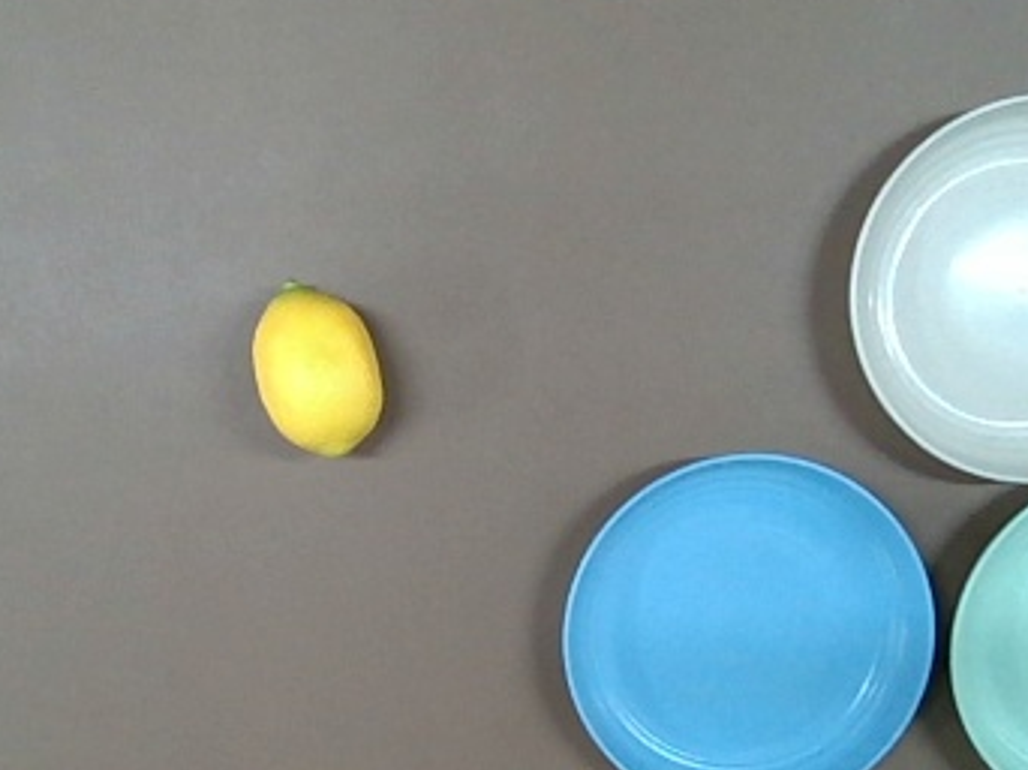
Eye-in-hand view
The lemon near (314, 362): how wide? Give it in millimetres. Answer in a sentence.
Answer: Side to side, the width of the lemon near (314, 362) is about 62mm.
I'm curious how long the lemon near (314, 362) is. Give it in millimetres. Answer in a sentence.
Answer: Measured end to end, the lemon near (314, 362) is approximately 89mm.
